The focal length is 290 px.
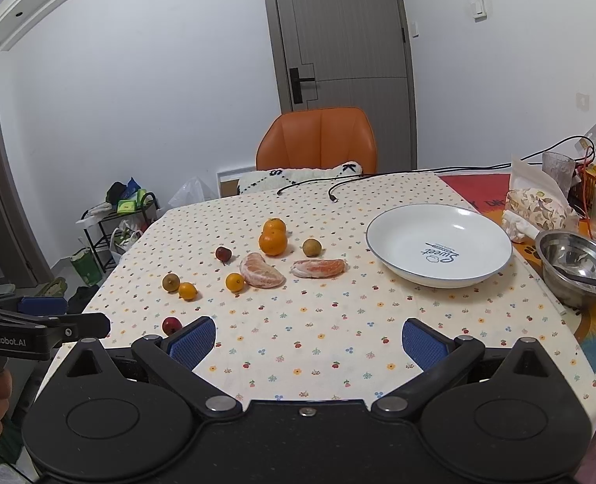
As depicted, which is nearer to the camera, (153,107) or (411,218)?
(411,218)

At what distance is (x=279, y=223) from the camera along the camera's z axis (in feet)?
1.61

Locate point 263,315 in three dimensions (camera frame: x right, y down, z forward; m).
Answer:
(-0.041, 0.088, 0.341)

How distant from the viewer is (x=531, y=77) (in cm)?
63.9

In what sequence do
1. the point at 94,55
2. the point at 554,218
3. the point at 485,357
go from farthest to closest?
1. the point at 94,55
2. the point at 554,218
3. the point at 485,357

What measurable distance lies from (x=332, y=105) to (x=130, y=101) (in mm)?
1406

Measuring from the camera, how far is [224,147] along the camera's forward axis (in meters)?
1.85

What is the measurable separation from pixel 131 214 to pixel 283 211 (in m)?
1.65

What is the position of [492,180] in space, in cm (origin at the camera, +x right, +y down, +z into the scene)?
(50.3, -16.4, 62.9)

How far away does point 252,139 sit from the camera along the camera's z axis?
1.84m

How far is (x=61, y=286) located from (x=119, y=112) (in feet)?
5.25

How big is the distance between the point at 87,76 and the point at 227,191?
58.32 inches

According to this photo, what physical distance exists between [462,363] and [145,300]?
43.7 cm

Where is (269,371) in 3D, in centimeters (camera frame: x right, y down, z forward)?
(-2.8, 12.7, 26.8)

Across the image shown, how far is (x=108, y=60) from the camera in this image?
4.790 feet

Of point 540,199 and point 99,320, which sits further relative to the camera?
point 540,199

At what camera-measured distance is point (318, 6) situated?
4.604ft

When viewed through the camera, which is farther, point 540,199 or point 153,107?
point 153,107

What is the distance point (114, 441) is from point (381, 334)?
284 millimetres

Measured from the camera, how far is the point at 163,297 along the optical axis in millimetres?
400

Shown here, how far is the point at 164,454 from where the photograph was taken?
0.04m

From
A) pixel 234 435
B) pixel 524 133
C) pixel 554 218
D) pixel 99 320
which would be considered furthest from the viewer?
pixel 524 133

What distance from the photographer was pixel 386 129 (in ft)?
5.95
